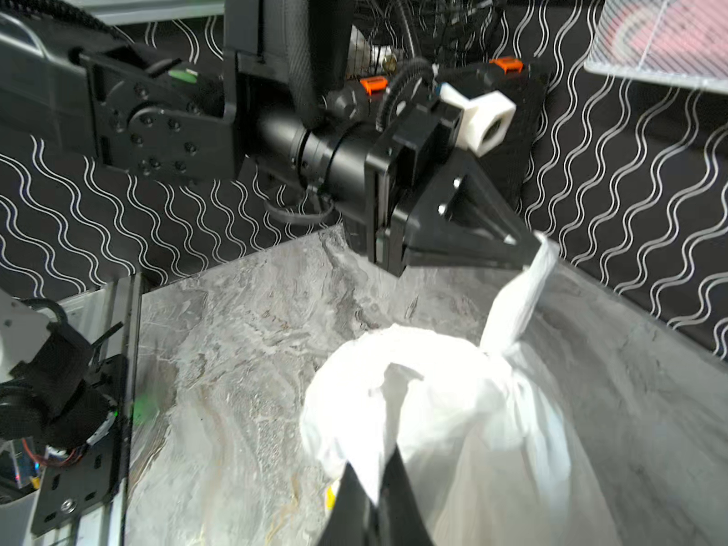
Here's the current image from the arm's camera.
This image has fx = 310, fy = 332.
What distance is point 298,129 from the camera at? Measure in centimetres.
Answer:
approximately 20.3 centimetres
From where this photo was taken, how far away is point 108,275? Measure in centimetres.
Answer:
approximately 60.4 centimetres
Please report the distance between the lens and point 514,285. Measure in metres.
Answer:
approximately 0.186 metres
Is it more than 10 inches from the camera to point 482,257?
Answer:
nope
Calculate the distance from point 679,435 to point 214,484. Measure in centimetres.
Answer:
approximately 53.3 centimetres
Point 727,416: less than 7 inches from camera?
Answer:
nope
